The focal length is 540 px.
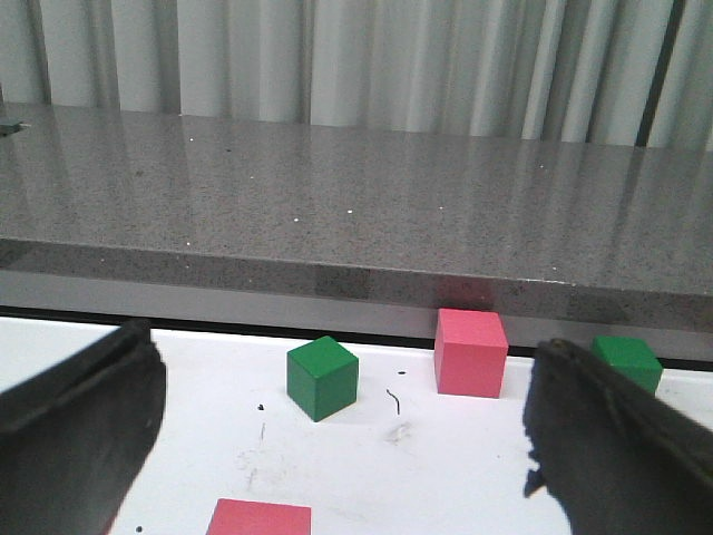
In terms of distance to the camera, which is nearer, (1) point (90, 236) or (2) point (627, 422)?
(2) point (627, 422)

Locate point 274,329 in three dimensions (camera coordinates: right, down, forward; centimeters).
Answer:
(-9.2, 9.6, 60.6)

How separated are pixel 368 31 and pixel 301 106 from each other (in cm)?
20.9

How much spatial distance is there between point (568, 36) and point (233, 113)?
2.296 feet

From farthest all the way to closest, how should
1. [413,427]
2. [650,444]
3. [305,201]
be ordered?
[305,201] → [413,427] → [650,444]

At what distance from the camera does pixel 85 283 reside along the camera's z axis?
1.954 feet

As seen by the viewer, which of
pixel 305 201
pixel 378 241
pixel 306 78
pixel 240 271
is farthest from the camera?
pixel 306 78

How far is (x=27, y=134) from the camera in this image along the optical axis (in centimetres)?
94.9

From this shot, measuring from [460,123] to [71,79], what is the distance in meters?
0.822

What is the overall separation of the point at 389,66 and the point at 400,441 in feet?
2.734

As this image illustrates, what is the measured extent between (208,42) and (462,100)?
1.729 ft

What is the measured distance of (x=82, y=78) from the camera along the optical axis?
1159 millimetres

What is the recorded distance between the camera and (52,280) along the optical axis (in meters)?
0.596

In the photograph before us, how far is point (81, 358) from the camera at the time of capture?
0.263 feet

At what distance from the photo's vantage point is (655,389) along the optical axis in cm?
51.1

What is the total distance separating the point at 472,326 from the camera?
0.531 metres

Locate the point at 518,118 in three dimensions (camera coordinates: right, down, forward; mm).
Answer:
(336, -258, 1144)

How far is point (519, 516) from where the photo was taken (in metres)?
0.411

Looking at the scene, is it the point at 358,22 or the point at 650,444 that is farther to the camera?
the point at 358,22

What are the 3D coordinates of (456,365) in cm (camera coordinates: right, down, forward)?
(9.3, 11.5, 51.4)

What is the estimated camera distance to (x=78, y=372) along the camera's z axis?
0.076 m

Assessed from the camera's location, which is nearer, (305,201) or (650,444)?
(650,444)

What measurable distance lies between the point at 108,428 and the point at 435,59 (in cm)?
109.5
